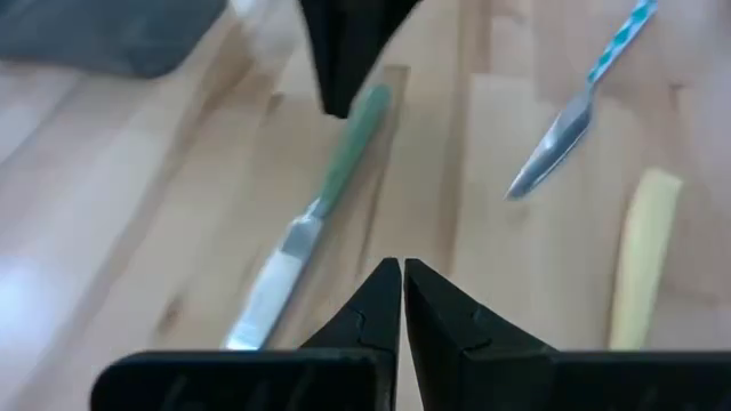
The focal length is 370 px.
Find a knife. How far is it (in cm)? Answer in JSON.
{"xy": [278, 277], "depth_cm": 18.2}
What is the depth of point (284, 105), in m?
0.24
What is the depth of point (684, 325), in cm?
16.5
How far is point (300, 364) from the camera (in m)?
0.03
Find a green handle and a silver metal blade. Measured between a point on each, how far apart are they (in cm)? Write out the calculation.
Green handle: pixel (363, 120), depth: about 23.4 cm
Silver metal blade: pixel (569, 126), depth: about 22.8 cm
Offset in the image plane: about 12.8 cm
Depth offset = 23.4 - 22.8 = 0.6 cm
Distance = sqrt(offset in the image plane^2 + depth offset^2) = sqrt(12.8^2 + 0.6^2) = 12.8 cm
